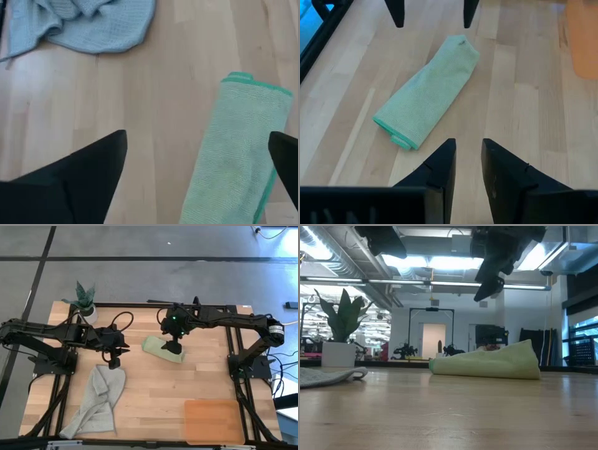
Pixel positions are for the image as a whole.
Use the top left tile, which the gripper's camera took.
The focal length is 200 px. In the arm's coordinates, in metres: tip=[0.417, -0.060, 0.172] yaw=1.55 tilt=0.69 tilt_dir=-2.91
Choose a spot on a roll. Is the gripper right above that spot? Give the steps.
Roll: pixel (243, 155)
Where the gripper would land: (211, 164)
Gap right in the picture ~ 0.039 m
Gap up in the picture ~ 0.010 m
Picture right, in the arm's axes = (cos(yaw), sin(yaw)) = (cos(1.55), sin(1.55)) = (0.021, 1.000)
Picture up, in the arm's axes = (-sin(yaw), cos(yaw)) = (-1.000, 0.021)
Move = gap right * picture right + gap up * picture up = 0.039 * (0.021, 1.000) + 0.010 * (-1.000, 0.021) = (-0.009, 0.039) m
Goal = tip + move = (0.417, -0.060) + (-0.009, 0.039) = (0.408, -0.021) m
Distance to move = sqrt((-0.009)**2 + 0.039**2) = 0.040 m
Lined up (within 0.02 m)? 0.040 >= 0.02, so no
